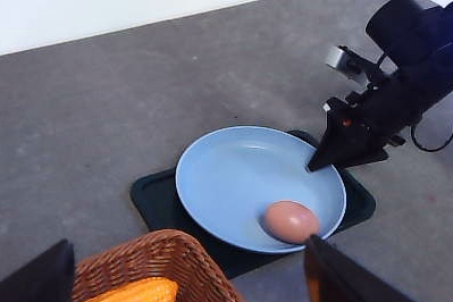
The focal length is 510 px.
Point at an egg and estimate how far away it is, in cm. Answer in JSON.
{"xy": [290, 223], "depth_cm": 55.6}
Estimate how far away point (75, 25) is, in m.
0.868
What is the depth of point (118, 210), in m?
0.606
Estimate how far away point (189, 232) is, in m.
0.583
